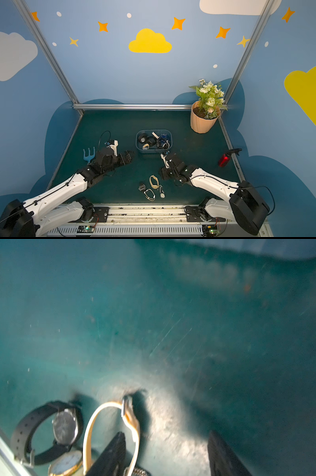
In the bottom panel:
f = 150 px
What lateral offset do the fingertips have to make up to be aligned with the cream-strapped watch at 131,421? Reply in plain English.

With respect to the gripper tips, the lateral displacement of the cream-strapped watch at 131,421 is 3.0 centimeters left.

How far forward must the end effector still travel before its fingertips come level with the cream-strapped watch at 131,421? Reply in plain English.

Counting only the direction the gripper points, the cream-strapped watch at 131,421 is ahead of the jaw tips by 4.0 centimeters.

